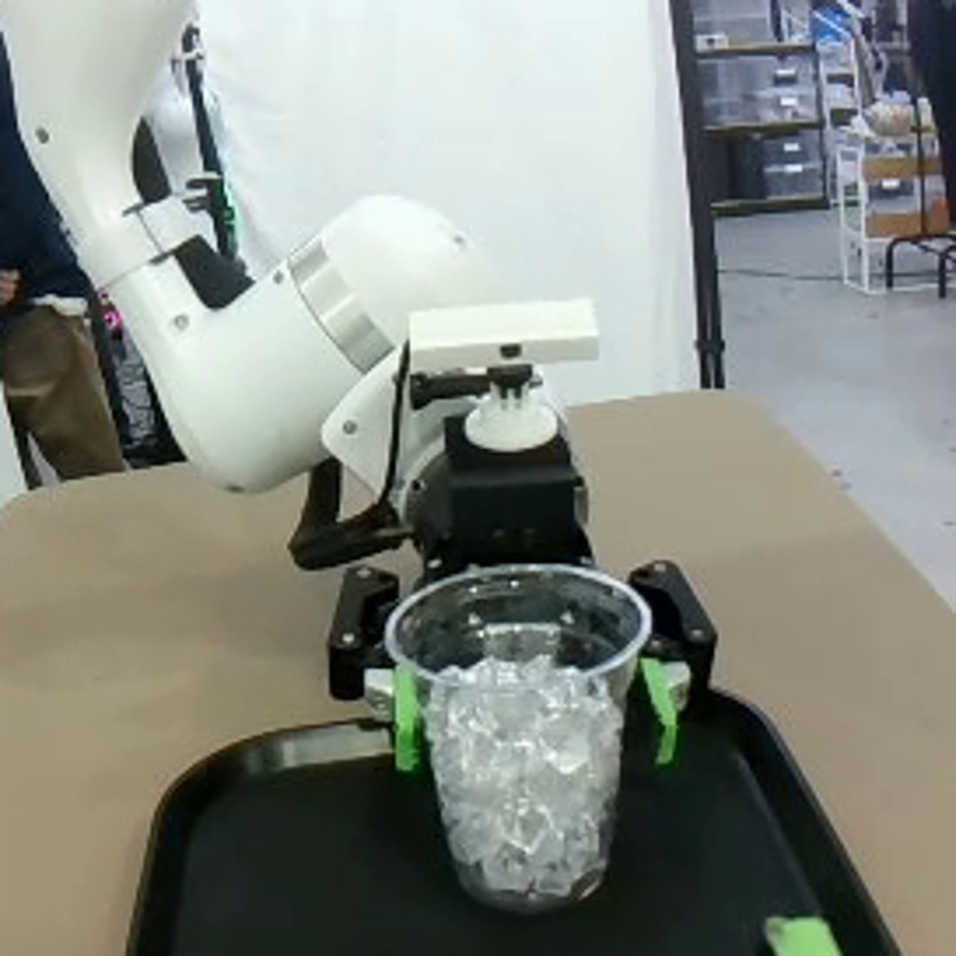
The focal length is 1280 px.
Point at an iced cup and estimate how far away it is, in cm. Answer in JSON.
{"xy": [541, 695], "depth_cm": 39.7}
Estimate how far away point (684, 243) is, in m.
2.376
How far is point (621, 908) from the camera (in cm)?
42.2
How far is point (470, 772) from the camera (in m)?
0.416
